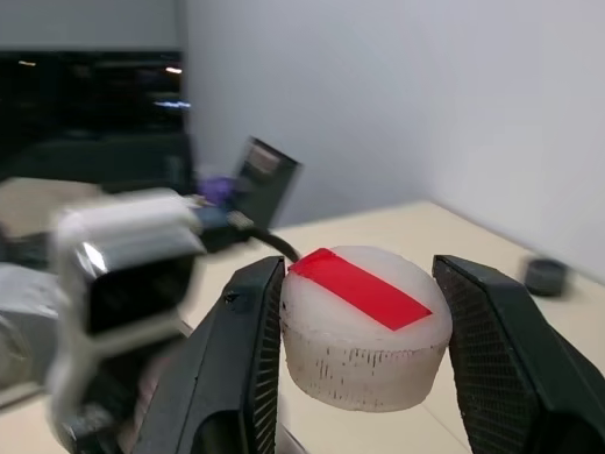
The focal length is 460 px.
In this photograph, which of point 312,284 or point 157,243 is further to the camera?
point 157,243

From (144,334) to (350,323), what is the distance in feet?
0.381

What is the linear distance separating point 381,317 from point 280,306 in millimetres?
19

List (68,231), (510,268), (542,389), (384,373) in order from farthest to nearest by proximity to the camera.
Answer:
(510,268) > (68,231) > (384,373) > (542,389)

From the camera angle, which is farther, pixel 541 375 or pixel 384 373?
pixel 384 373

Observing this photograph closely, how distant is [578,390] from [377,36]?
889 millimetres

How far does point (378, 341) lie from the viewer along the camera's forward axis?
8.1 centimetres

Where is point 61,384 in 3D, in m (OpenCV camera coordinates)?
(-0.092, 0.060, 0.176)

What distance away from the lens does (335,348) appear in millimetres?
82

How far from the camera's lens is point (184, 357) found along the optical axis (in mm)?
68

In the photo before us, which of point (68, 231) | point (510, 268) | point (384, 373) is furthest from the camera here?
point (510, 268)

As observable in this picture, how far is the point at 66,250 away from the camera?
14.4cm

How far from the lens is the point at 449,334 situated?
87 millimetres

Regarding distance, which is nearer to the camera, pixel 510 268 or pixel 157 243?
pixel 157 243

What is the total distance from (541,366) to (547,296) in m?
0.604

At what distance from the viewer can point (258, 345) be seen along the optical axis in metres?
0.069

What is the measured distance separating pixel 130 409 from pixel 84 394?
0.86 inches

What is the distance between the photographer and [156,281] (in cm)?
15.7

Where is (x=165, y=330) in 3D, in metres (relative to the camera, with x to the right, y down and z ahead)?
(-0.054, 0.041, 0.182)

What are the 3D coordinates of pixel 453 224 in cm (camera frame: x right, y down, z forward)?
(26.0, -0.5, 78.2)

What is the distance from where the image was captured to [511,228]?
729mm

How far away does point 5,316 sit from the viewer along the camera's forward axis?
8.88 inches

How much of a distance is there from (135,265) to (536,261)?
598mm
